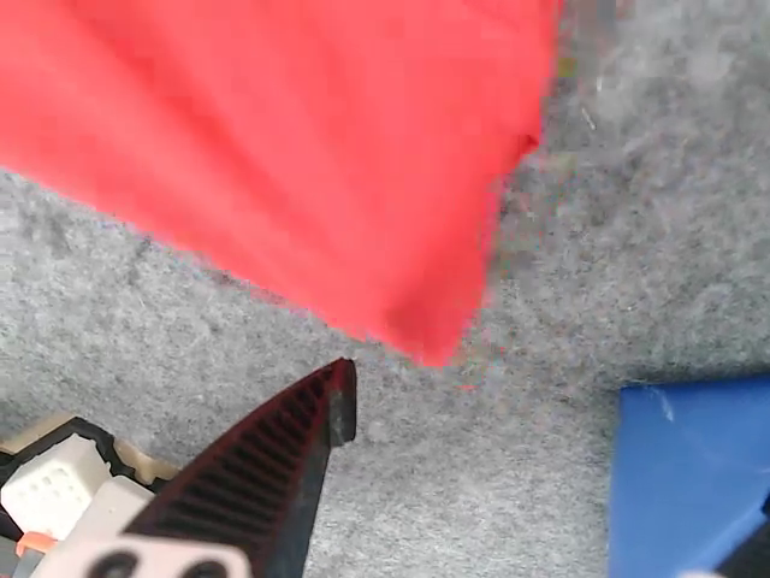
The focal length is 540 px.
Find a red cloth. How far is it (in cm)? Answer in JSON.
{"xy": [278, 157], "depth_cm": 14.8}
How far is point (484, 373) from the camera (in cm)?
19.1
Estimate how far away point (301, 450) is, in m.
0.101
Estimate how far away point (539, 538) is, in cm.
23.7
